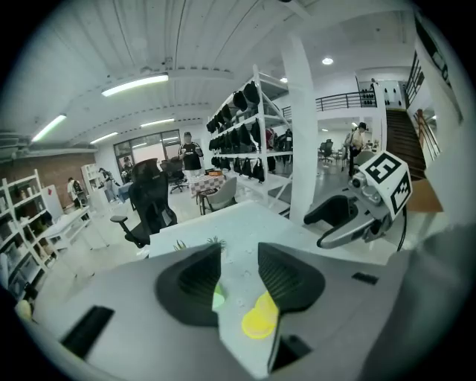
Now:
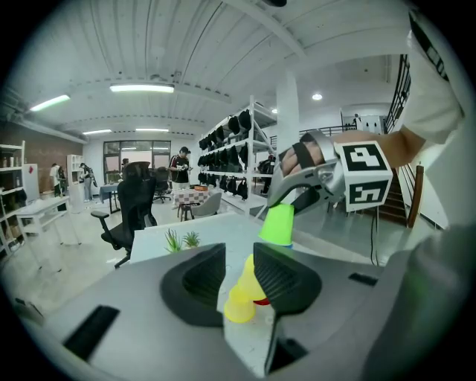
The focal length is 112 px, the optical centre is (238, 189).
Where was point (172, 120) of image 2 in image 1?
[175, 108]
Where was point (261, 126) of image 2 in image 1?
[271, 97]
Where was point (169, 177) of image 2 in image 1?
[182, 166]
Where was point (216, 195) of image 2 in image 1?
[231, 180]
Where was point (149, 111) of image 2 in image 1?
[149, 104]
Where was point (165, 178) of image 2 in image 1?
[180, 168]
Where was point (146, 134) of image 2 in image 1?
[152, 128]
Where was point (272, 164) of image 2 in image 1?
[289, 140]
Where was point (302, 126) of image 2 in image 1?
[317, 94]
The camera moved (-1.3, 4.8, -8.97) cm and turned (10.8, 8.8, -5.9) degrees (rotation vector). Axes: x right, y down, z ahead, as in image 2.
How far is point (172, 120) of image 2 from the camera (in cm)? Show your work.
In image 1: (175, 108)
Lens distortion: too large to triangulate
Estimated depth ≈ 324.0 cm
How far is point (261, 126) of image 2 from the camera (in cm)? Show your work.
In image 1: (271, 97)
Lens distortion: too large to triangulate
Estimated depth ≈ 176.0 cm
